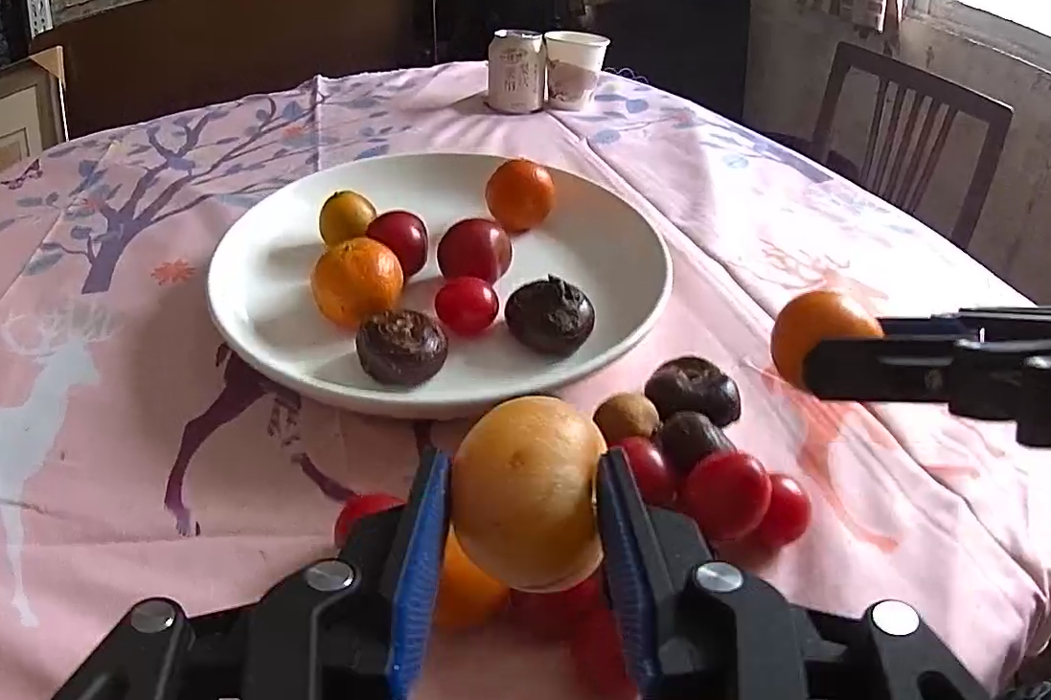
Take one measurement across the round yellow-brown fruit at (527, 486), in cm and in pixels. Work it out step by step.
True span ≈ 4.2 cm
Opposite edges: (523, 592), (531, 396)
Span in pixels = sqrt((531 - 523)^2 + (592 - 396)^2) = 196 px
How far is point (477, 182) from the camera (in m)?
0.417
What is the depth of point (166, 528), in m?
0.199
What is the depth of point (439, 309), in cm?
29.2
